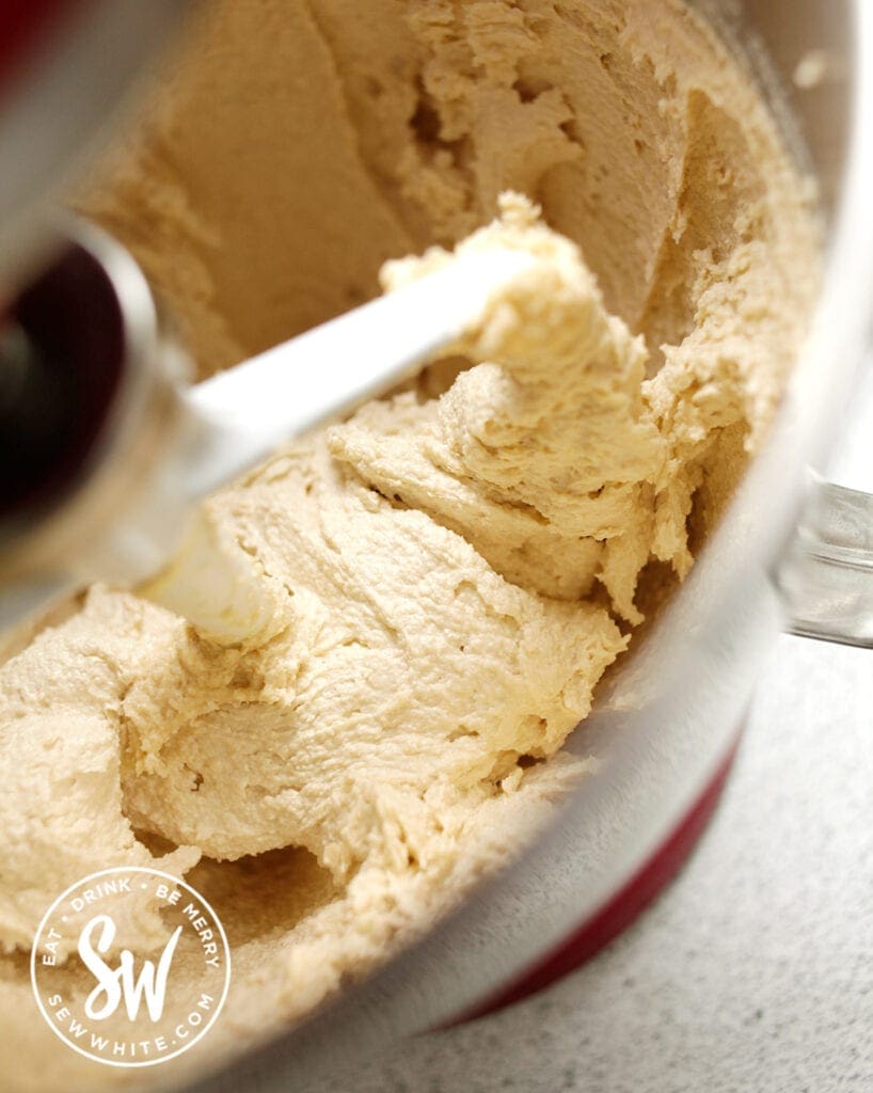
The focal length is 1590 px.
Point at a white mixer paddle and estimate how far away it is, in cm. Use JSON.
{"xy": [296, 408], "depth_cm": 28.3}
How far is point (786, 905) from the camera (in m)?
0.41
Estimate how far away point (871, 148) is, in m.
0.27
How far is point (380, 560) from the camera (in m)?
0.37
